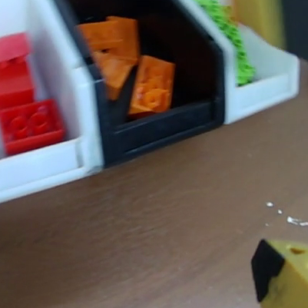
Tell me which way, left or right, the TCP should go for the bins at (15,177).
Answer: Confirmed: left.
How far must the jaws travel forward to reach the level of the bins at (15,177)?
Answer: 10.6 centimeters from the fingertips.
